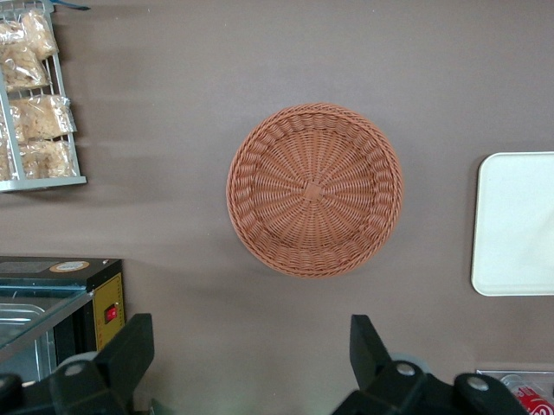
Is the fingertip distance to the basket at 313,188 shorter than 0.3 m?
A. Yes B. No
-> B.
